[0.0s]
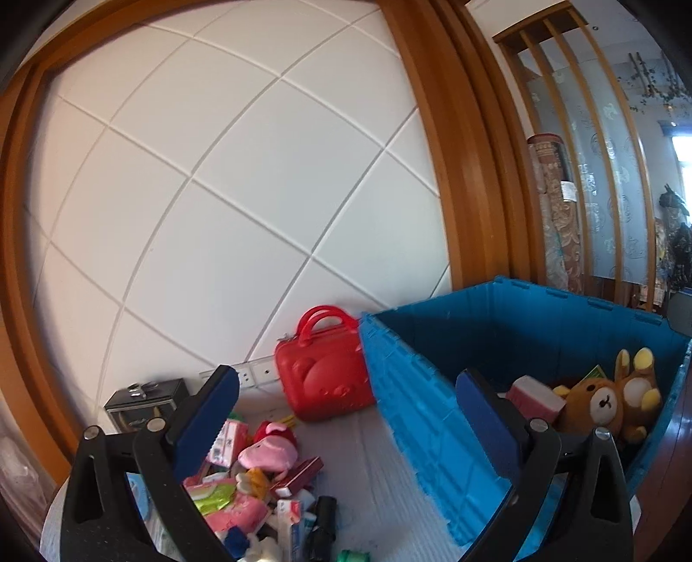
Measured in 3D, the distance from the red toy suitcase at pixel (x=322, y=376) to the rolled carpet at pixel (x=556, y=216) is 116.7 cm.
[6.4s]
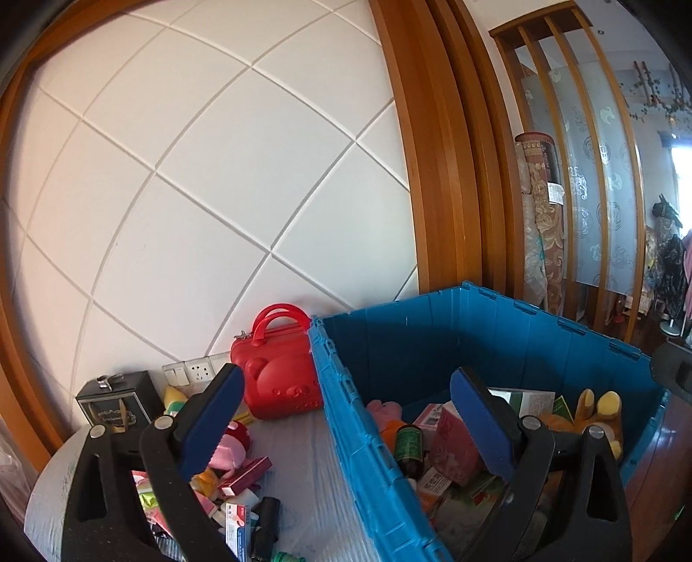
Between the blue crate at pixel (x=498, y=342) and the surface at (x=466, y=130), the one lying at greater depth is the surface at (x=466, y=130).
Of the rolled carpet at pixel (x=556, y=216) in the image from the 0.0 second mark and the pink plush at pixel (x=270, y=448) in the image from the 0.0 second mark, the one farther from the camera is the rolled carpet.
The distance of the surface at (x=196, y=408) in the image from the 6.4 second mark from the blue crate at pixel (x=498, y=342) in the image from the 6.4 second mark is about 58.6 cm.
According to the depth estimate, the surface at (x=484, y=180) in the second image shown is 72.5 cm from the camera.
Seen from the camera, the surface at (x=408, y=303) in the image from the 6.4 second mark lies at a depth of 60.3 cm.
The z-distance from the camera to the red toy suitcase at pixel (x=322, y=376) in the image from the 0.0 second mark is 61.8 cm.
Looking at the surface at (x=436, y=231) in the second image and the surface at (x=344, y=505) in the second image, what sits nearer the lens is the surface at (x=344, y=505) in the second image.
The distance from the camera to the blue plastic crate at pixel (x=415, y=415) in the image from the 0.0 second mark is 31.2 cm.
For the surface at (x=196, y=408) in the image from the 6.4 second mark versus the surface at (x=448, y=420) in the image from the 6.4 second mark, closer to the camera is the surface at (x=196, y=408) in the image from the 6.4 second mark.
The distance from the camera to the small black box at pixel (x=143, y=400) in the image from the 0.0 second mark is 52.3 cm.
